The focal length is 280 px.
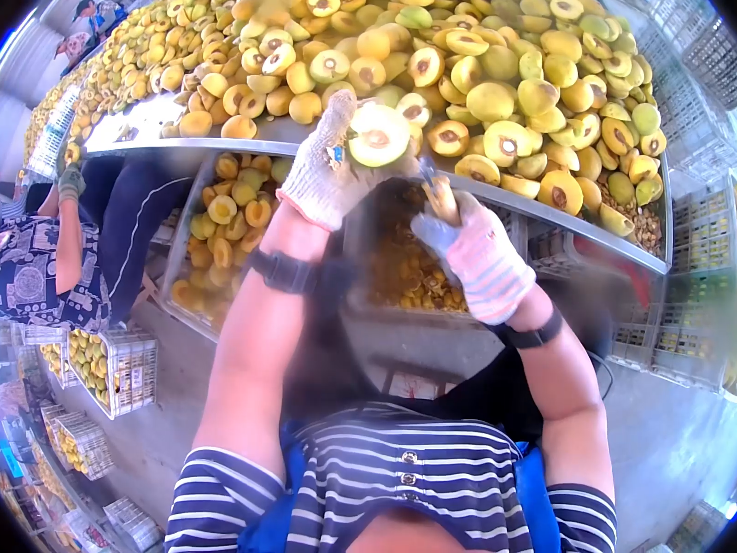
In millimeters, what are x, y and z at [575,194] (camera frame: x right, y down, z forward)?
(301, -119, 317)

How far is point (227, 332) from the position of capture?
0.869 ft

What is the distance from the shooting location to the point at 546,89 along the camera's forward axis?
0.260 meters

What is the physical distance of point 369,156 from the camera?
0.926ft

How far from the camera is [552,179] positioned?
1.080ft

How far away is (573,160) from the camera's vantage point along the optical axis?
0.330 metres

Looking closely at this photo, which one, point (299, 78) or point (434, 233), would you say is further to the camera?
point (299, 78)

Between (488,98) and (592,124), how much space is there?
20.4 cm

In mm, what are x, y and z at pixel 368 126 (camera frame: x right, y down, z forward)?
(0, -155, 265)

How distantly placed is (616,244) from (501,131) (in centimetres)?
25.4

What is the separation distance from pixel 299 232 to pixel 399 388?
23.10 inches

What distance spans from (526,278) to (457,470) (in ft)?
0.639

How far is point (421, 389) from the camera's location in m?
0.744

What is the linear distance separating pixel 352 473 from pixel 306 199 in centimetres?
25.8

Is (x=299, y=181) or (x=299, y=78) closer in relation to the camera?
(x=299, y=181)

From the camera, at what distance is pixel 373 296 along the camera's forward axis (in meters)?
0.741

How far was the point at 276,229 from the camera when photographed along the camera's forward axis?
0.275 metres

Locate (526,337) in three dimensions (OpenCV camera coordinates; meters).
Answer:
(0.163, 0.063, 0.255)

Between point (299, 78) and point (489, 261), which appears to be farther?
point (299, 78)

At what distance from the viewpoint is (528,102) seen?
287mm

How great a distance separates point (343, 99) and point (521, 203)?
27.1cm
